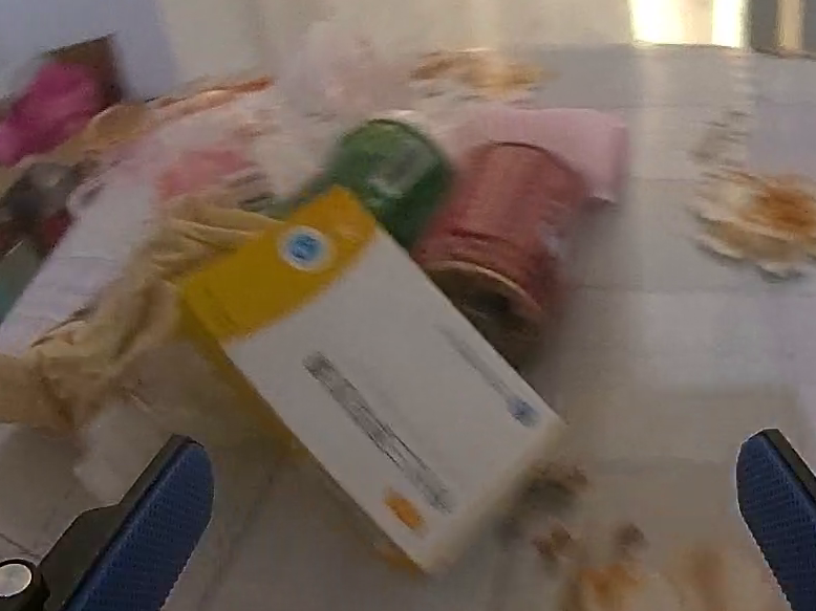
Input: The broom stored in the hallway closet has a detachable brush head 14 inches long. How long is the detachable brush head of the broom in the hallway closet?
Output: The broom's detachable brush head is 14 inches long.
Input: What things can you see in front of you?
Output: A white and yellow box, a green can, a reddish can, crumpled beige material, a pink item and brownish scraps
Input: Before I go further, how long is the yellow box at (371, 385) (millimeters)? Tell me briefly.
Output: close to 110 millimetres
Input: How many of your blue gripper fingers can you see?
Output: Two
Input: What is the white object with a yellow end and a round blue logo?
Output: A box
